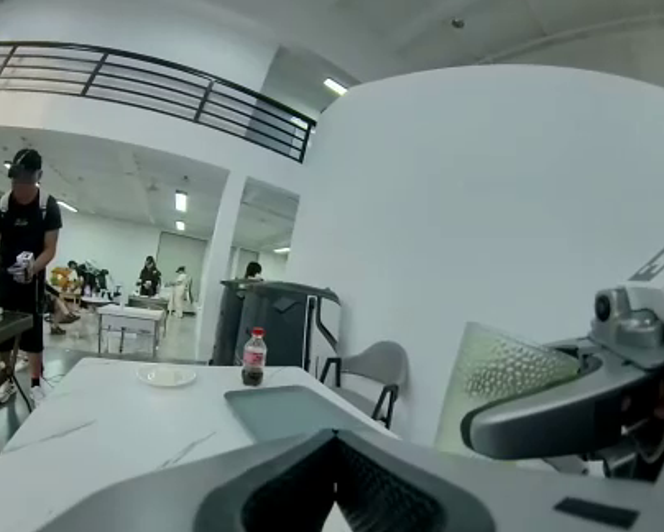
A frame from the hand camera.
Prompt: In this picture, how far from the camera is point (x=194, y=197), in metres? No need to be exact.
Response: ~4.28 metres

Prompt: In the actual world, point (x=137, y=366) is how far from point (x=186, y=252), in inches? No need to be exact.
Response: ~224 inches

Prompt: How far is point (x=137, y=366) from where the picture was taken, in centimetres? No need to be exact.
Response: ~53 centimetres

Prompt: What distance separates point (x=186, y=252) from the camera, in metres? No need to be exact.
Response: ~5.41 metres

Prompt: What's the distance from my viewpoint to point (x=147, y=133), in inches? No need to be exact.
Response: ~94 inches

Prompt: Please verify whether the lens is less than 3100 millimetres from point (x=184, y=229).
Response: no

